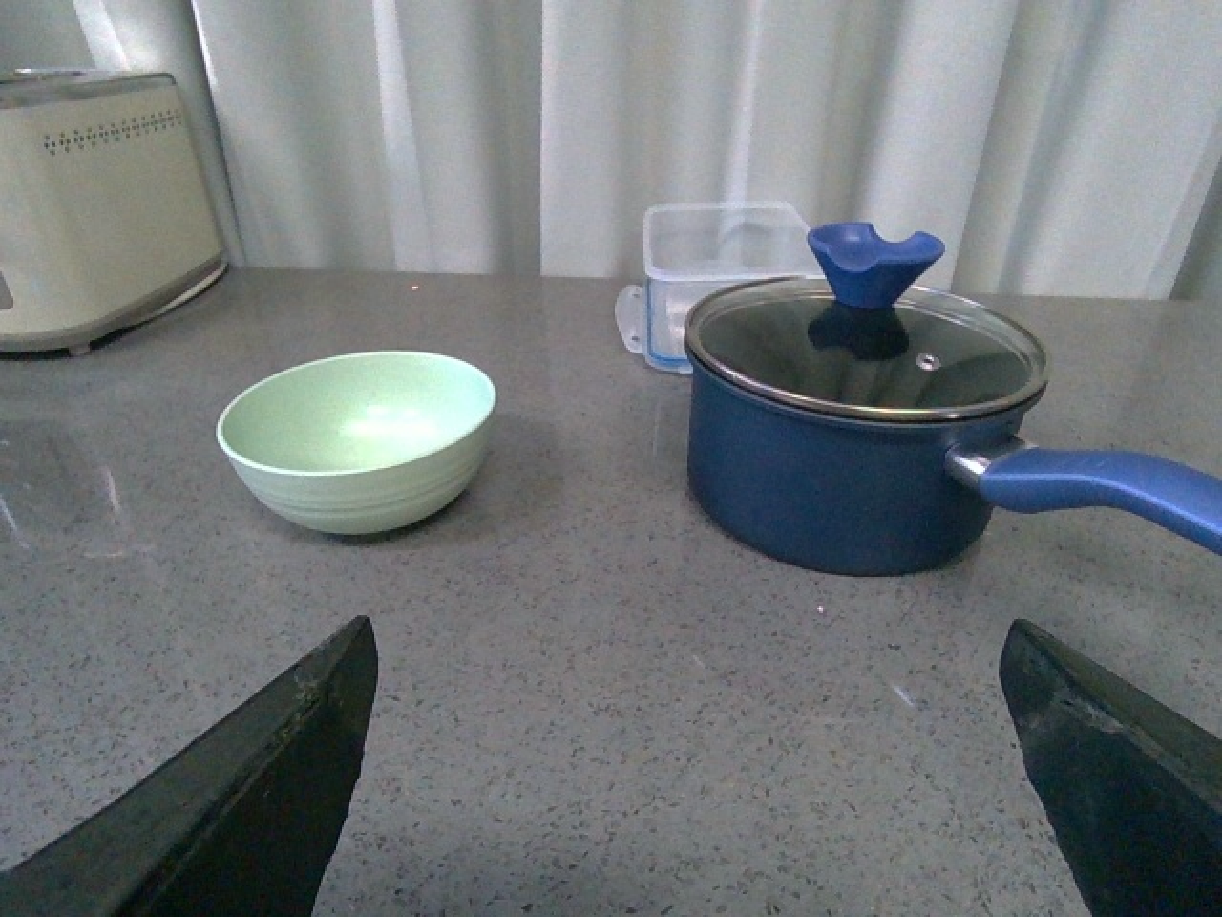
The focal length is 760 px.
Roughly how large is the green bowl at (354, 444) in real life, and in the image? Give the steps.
Real size ≈ 12.6 cm
Edge pixels: (220, 443), (487, 443)
Size in pixels = 487 - 220 = 267 px
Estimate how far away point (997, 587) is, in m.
0.355
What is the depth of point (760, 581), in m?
0.358
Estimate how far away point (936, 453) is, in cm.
31.9
